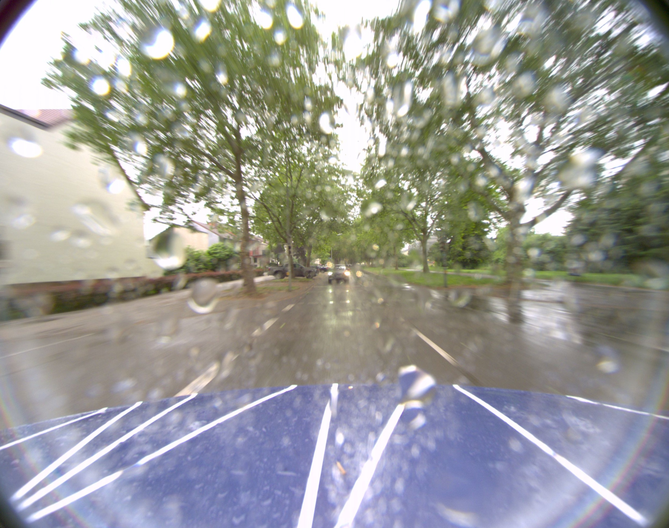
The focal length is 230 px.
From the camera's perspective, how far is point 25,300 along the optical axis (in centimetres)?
859

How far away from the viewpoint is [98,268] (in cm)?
1654

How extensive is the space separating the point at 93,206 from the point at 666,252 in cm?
4032

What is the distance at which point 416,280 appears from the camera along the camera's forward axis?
1991cm

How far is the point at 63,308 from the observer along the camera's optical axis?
9.47m

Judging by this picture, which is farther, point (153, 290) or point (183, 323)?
point (153, 290)

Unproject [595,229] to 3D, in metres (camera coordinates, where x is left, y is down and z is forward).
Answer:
(-24.74, -3.58, 22.35)

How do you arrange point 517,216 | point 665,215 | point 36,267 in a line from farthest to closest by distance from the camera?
point 665,215, point 36,267, point 517,216

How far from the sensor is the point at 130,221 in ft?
63.9

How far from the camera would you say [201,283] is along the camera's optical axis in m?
18.7

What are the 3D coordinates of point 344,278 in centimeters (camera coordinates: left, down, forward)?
(-82, 103, 2134)

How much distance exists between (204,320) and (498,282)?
17363mm

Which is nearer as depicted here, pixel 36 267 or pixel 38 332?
pixel 38 332

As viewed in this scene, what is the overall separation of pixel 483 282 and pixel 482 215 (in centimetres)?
1240

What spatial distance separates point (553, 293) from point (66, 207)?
90.9ft

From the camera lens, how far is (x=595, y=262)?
22.7 m

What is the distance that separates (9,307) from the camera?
27.4ft

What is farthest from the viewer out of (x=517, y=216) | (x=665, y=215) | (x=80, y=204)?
(x=665, y=215)

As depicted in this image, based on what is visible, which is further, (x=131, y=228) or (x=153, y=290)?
(x=131, y=228)

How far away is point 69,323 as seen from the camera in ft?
27.1

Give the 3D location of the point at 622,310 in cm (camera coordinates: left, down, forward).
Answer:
(-971, 149, 797)

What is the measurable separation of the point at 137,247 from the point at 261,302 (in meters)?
16.3

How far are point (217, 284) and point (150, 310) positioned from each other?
399 inches
